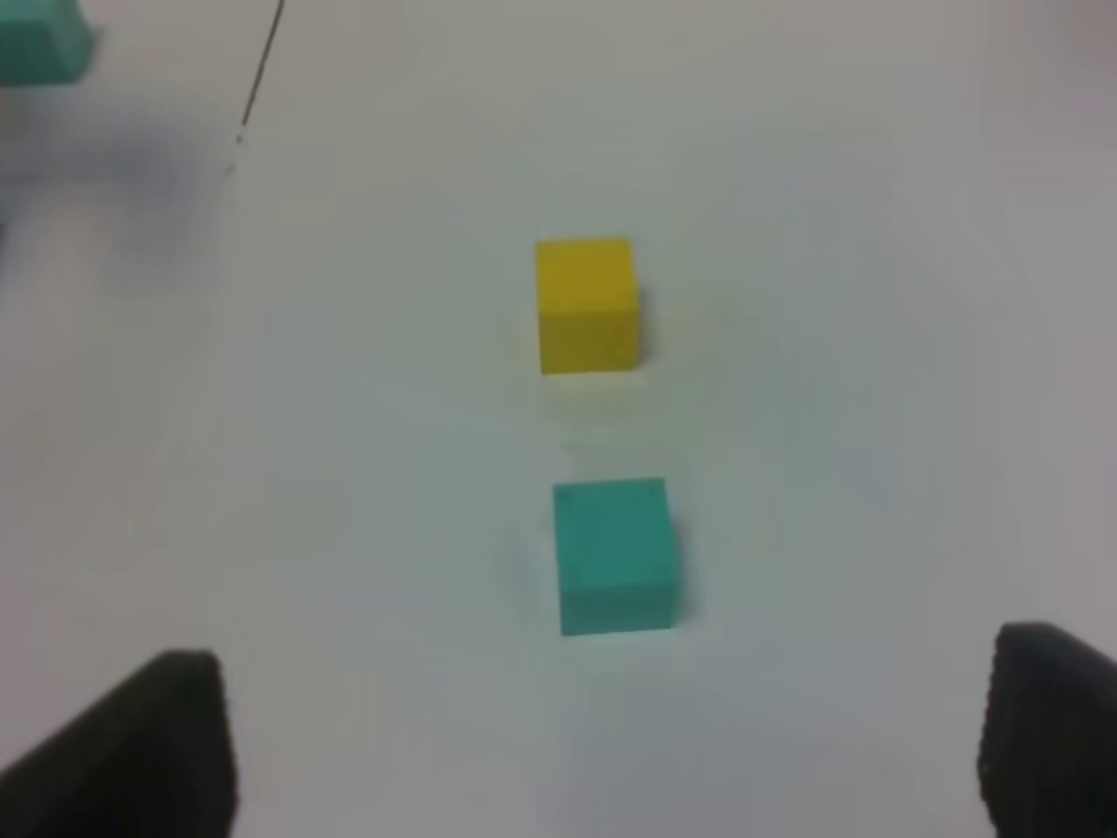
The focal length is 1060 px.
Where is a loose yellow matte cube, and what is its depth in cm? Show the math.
Location: (585, 306)
Endpoints: (584, 240), (591, 371)
Apparent size = sqrt((591 - 584)^2 + (371 - 240)^2) = 131 px
Physical size: about 5.3 cm
Distance = focal length * physical size / apparent size = 1060 * 5.3 / 131 = 42.9 cm
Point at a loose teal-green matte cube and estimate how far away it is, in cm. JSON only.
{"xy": [615, 556], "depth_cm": 34.7}
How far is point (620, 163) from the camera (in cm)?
51.5
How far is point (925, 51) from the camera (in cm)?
57.4
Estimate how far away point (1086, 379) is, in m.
0.439
